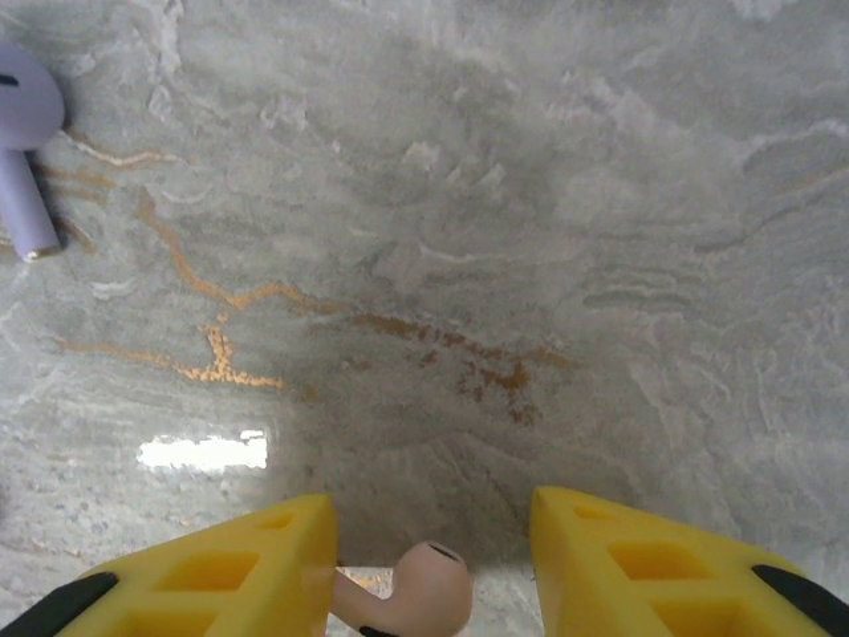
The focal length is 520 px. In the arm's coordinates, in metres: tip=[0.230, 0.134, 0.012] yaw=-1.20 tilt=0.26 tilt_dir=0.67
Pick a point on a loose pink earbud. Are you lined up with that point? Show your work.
Loose pink earbud: at (411, 593)
Spot straight below the gripper: (432, 508)
Error right in the picture ≈ -0.004 m
Error up in the picture ≈ -0.012 m
Picture right, in the arm's axes = (cos(yaw), sin(yaw)) = (cos(-1.20), sin(-1.20)) = (0.362, -0.932)
Picture up, in the arm's axes = (-sin(yaw), cos(yaw)) = (0.932, 0.362)
Move = error right · picture right + error up · picture up = -0.004 · (0.362, -0.932) + (-0.012) · (0.932, 0.362) = (-0.013, -0.001) m
New position = tip + move = (0.230, 0.134) + (-0.013, -0.001) = (0.217, 0.133) m
Distance to move = √((-0.013)² + (-0.001)²) = 0.013 m
Lined up (within 0.02 m)? 0.013 < 0.02, so yes
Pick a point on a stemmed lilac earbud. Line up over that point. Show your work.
Stemmed lilac earbud: at (27, 133)
Spot straight below the gripper: (432, 508)
Error right in the picture ≈ -0.059 m
Error up in the picture ≈ 0.067 m
Picture right, in the arm's axes = (cos(yaw), sin(yaw)) = (cos(-1.20), sin(-1.20)) = (0.362, -0.932)
Picture up, in the arm's axes = (-sin(yaw), cos(yaw)) = (0.932, 0.362)
Move = error right · picture right + error up · picture up = -0.059 · (0.362, -0.932) + 0.067 · (0.932, 0.362) = (0.041, 0.079) m
New position = tip + move = (0.230, 0.134) + (0.041, 0.079) = (0.271, 0.213) m
Distance to move = √(0.041² + 0.079²) = 0.089 m
Lined up before the move (within 0.02 m)? 0.089 ≥ 0.02, so no
